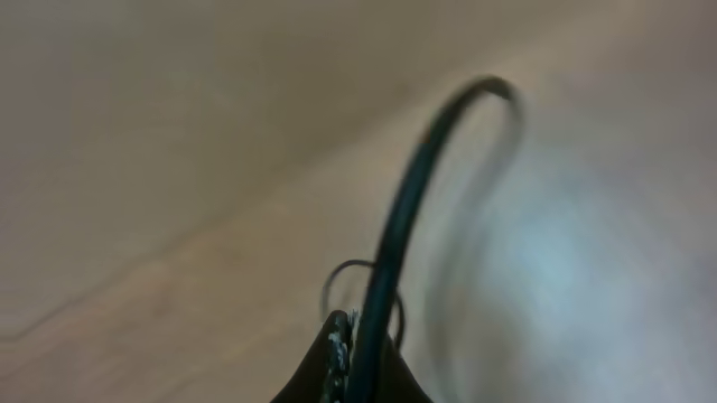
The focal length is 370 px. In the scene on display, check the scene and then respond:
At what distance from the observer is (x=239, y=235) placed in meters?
0.444

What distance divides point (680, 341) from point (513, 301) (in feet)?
0.379

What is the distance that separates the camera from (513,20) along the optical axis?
321mm

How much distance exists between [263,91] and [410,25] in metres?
0.130

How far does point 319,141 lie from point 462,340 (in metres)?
0.235

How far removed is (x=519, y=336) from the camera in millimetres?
305

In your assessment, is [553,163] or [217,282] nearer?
[553,163]

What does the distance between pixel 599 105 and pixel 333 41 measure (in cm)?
25.3

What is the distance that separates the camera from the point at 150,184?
0.350 m

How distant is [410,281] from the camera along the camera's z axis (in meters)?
0.352

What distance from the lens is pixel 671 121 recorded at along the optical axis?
0.311 meters

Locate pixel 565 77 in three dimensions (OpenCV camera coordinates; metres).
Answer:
(0.203, -0.123, 0.356)

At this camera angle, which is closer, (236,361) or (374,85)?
(374,85)

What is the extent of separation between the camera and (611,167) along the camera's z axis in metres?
0.318

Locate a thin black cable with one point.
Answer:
[394,228]

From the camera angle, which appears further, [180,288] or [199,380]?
[180,288]

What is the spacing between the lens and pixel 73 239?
384 mm

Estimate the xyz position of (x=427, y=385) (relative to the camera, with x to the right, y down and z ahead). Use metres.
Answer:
(0.060, 0.162, 0.319)
